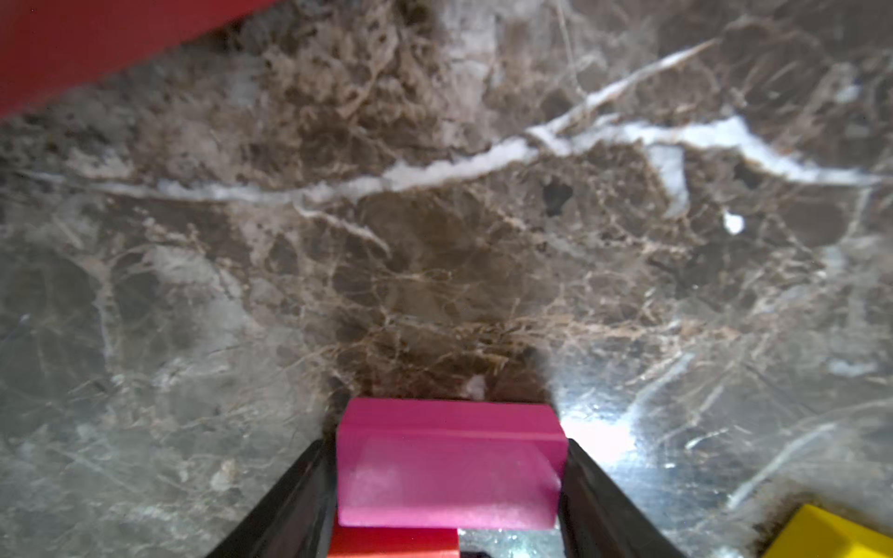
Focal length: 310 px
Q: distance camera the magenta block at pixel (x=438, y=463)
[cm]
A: 8.3 cm
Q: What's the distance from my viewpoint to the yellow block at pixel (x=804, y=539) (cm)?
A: 10.1 cm
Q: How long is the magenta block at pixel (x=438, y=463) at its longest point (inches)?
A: 2.4 in
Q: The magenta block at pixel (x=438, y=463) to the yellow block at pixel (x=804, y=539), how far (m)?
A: 0.125 m
